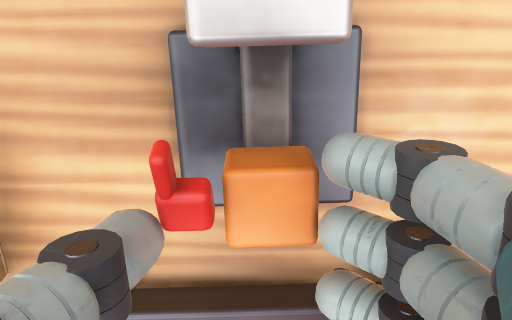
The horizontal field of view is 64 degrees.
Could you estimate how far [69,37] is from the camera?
0.777 feet

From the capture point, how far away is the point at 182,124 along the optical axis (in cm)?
24.5

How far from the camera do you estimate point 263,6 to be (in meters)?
0.161

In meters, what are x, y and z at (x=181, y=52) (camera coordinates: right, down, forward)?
(-0.042, -0.060, 0.230)

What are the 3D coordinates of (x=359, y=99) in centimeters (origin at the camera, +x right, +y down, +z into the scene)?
(6.3, -3.7, 25.1)

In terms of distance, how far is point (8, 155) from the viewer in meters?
0.261

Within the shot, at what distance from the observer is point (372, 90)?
249mm

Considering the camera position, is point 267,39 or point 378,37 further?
point 378,37

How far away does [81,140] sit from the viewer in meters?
0.258

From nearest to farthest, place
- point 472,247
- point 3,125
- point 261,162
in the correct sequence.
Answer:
point 472,247, point 261,162, point 3,125

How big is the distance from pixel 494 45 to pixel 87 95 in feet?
0.800

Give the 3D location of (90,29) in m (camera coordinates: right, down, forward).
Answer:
(-0.095, -0.075, 0.235)

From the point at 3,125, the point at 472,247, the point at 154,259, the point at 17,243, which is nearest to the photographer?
the point at 472,247

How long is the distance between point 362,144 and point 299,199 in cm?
4.8

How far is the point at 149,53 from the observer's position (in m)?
0.240

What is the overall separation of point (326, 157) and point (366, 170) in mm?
21

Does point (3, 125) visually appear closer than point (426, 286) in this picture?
No

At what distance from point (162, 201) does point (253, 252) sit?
12.0 cm

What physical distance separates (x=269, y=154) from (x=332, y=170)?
0.050m

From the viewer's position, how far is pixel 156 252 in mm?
188

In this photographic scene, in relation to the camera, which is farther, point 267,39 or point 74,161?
point 74,161

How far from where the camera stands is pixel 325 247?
0.633ft

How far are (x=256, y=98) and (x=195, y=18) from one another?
7.3cm
